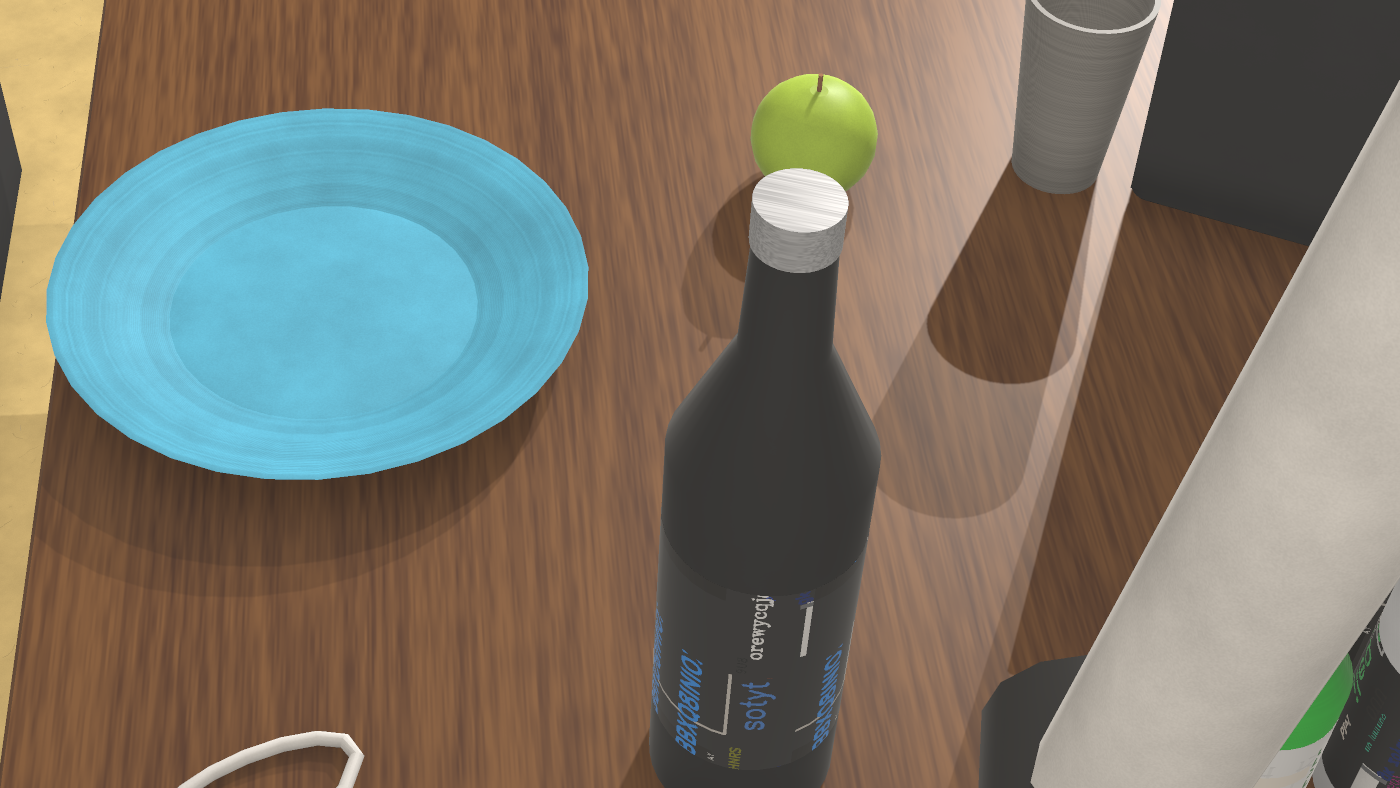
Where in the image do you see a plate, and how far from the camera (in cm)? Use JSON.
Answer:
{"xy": [317, 294], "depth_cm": 103.0}

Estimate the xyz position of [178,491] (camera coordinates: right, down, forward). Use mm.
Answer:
(-237, 44, 944)

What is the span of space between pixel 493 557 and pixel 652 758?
12.9 centimetres

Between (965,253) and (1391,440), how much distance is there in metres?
0.60

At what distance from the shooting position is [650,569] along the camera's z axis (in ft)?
3.04

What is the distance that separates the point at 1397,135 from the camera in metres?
0.45

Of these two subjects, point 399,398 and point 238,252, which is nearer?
point 399,398

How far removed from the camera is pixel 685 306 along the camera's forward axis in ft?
3.42

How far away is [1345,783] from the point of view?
0.84 metres

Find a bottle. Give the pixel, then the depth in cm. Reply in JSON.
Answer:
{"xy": [765, 519], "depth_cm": 70.2}

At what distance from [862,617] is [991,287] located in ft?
0.74

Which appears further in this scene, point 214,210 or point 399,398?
point 214,210

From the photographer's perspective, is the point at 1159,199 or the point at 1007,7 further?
the point at 1007,7

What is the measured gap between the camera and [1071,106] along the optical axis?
1.06m

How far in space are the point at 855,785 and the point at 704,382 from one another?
0.23 metres

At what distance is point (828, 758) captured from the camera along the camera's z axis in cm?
84.4

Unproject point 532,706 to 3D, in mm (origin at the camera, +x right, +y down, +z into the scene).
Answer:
(-70, 131, 873)

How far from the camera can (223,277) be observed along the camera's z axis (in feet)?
3.40

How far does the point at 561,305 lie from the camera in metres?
1.01
